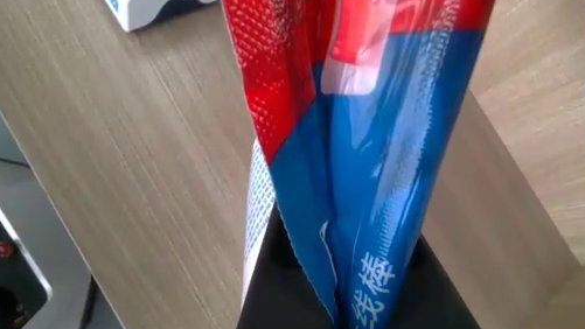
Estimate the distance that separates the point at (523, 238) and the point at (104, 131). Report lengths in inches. Roughly 18.8 in.
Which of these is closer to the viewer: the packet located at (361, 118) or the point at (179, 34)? That would be the packet located at (361, 118).
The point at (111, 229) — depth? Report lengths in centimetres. Roughly 31.8 cm from the viewpoint.
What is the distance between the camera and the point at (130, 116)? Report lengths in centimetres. Roughly 34.8 cm from the viewpoint.
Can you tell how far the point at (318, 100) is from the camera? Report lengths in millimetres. I'd say 70 mm.
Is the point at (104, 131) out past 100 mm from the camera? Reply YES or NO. YES.
